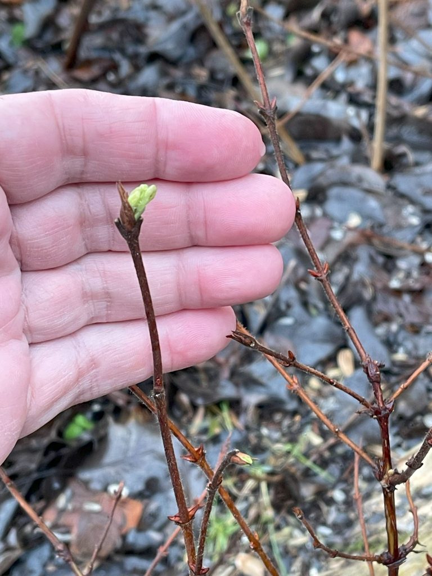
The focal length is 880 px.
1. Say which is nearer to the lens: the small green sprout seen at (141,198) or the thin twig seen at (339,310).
The small green sprout
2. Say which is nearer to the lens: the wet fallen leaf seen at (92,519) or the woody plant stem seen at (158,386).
The woody plant stem
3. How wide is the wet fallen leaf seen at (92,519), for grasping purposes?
4.5 cm
